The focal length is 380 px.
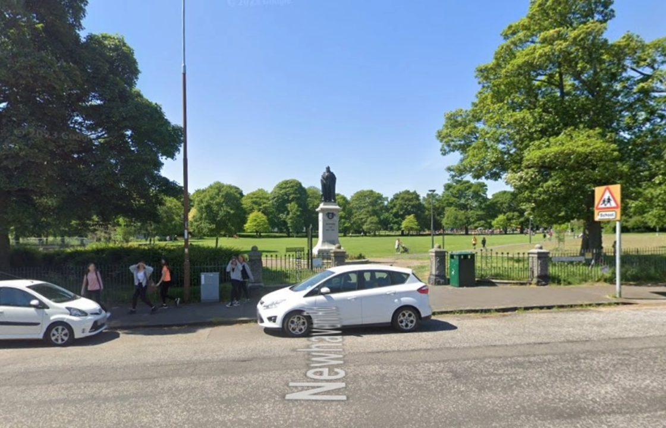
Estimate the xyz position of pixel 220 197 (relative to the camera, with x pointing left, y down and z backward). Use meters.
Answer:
(10.28, -1.50, -34.59)

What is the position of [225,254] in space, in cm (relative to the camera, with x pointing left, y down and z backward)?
(452, 168, -1579)

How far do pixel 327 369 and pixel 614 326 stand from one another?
6896 mm

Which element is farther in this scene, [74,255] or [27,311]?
[74,255]

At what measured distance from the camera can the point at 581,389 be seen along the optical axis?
16.0ft

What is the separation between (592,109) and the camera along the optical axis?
17984 mm

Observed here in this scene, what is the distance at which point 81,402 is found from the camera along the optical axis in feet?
15.7

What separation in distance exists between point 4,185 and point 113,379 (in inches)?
346

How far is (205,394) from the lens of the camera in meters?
4.96

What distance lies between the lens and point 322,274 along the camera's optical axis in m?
8.66

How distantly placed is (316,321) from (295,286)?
1.11 metres

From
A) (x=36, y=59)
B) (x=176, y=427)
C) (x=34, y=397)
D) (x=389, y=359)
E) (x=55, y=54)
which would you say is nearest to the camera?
(x=176, y=427)

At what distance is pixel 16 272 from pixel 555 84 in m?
25.2

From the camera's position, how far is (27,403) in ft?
15.8

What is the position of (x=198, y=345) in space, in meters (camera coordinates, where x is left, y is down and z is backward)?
(2.73, 2.67, -7.67)

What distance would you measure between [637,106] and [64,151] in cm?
2437

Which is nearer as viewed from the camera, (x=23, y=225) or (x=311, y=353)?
(x=311, y=353)

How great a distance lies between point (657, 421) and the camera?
402cm

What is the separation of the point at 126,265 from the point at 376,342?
11.3 meters

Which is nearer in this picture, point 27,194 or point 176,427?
point 176,427

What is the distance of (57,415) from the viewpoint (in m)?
4.41

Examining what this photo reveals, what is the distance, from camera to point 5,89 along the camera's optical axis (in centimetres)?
1187

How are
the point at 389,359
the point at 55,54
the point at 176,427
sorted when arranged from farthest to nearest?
the point at 55,54 > the point at 389,359 > the point at 176,427
